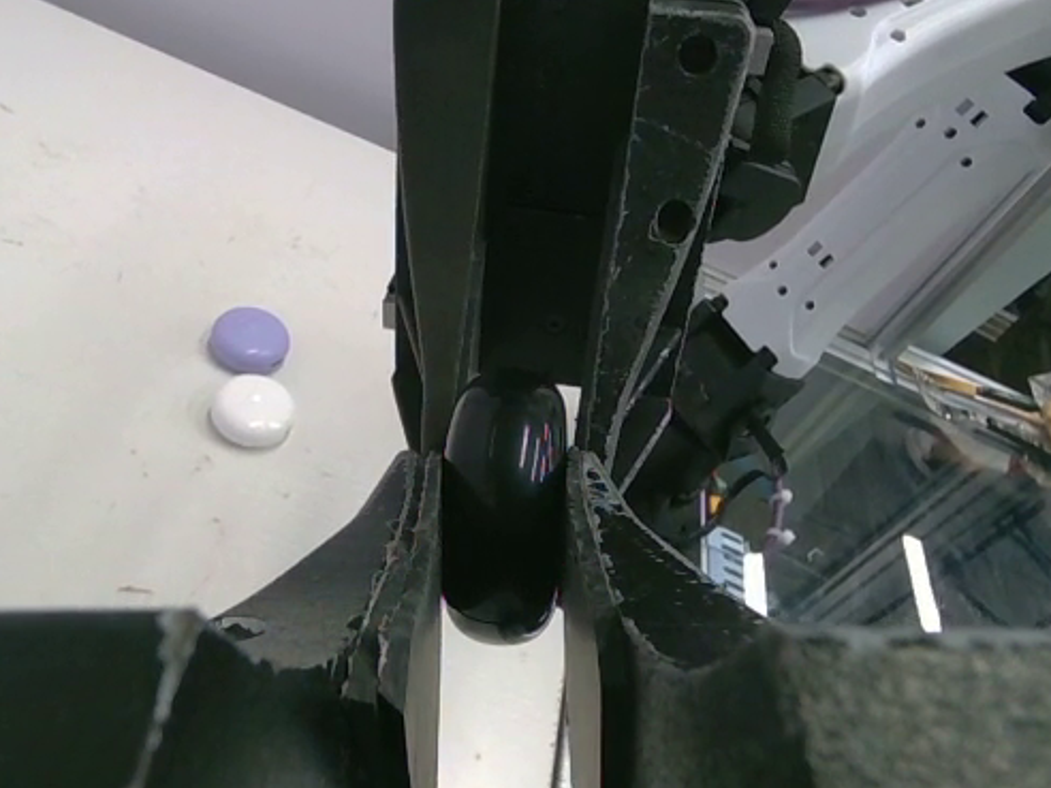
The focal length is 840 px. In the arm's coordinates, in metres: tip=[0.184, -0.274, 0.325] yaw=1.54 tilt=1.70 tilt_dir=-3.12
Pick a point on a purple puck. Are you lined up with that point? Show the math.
Purple puck: pixel (246, 340)
Going straight down, the gripper lands at: (507, 470)
Offset right in the picture ≈ -0.083 m
Offset up in the picture ≈ 0.305 m
Picture right, in the arm's axes = (cos(yaw), sin(yaw)) = (cos(1.54), sin(1.54)) = (0.031, 1.000)
Picture up, in the arm's axes = (-sin(yaw), cos(yaw)) = (-1.000, 0.031)
Move = offset right × picture right + offset up × picture up = -0.083 × (0.031, 1.000) + 0.305 × (-1.000, 0.031) = (-0.308, -0.074) m
New position = tip + move = (0.184, -0.274) + (-0.308, -0.074) = (-0.124, -0.348) m
Length of the move = √((-0.308)² + (-0.074)²) = 0.317 m
Lined up (within 0.02 m)? 0.317 ≥ 0.02, so no
